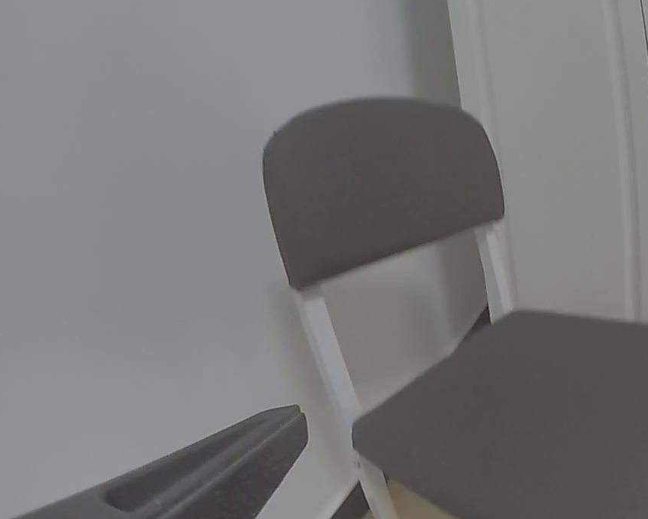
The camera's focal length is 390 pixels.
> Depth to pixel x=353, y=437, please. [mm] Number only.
463
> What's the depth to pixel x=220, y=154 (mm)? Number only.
612
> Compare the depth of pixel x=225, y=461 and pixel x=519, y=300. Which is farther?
pixel x=519, y=300
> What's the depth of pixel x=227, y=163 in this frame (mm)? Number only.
623
